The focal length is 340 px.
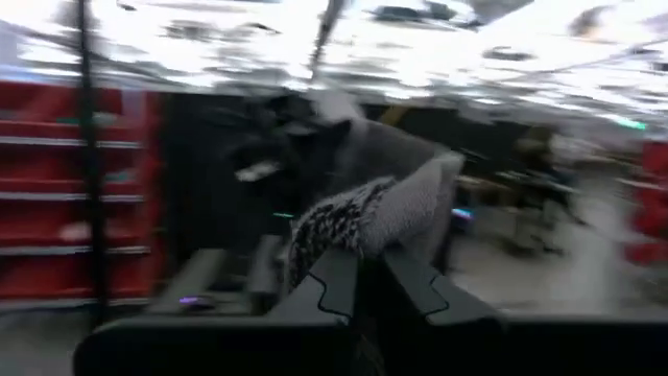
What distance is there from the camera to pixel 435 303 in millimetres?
62

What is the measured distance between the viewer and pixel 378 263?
86mm

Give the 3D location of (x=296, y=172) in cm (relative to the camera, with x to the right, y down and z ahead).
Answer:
(-3.7, -1.7, 34.5)

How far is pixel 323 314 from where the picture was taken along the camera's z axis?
2.25 inches

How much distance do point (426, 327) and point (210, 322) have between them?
0.122ft

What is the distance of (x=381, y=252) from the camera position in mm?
88

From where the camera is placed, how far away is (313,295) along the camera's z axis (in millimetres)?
64

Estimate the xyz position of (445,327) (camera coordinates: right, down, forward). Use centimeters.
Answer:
(1.7, 2.2, 5.3)

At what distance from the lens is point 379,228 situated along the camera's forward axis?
0.093 m

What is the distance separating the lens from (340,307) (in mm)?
60

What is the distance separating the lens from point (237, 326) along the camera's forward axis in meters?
0.034

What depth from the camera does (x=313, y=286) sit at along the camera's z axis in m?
0.067

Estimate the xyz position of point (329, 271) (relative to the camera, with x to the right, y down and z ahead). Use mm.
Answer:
(-1, 18, 74)
